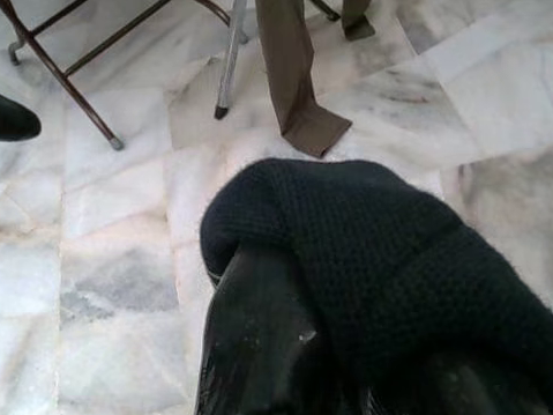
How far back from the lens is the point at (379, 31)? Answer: 123.2 cm
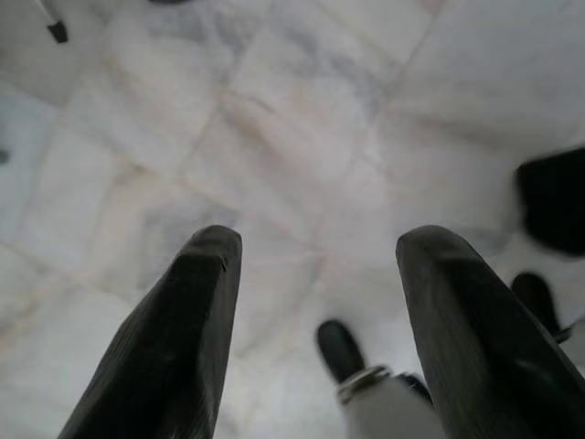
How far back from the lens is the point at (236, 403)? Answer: 66.1 cm
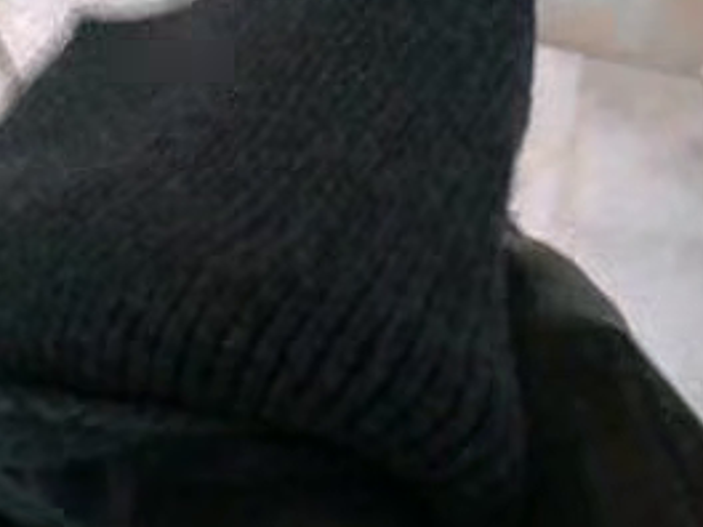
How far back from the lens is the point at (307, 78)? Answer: 6.6 cm
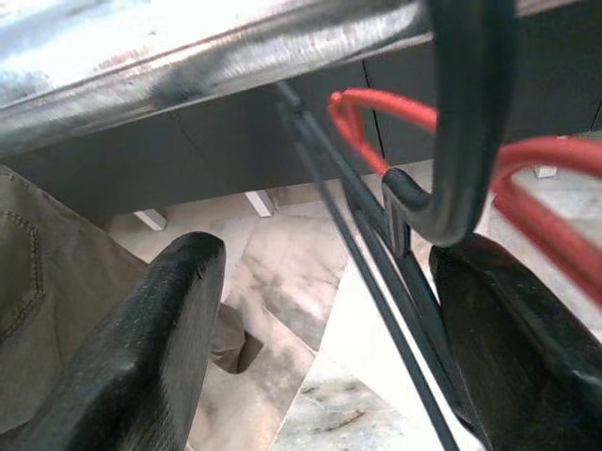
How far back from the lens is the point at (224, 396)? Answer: 88.6 cm
